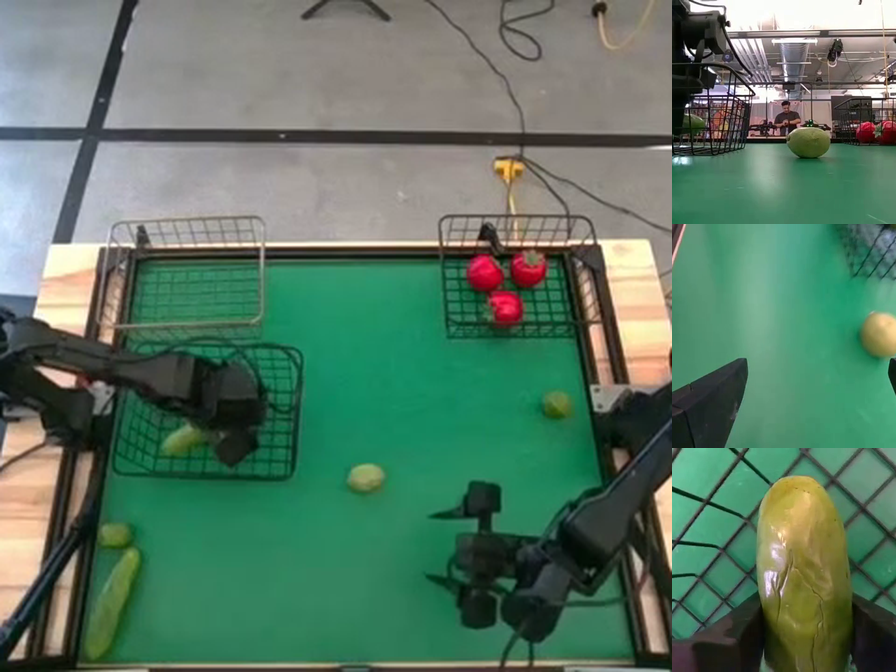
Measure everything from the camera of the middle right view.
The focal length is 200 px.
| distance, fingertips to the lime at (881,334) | 155 millimeters |
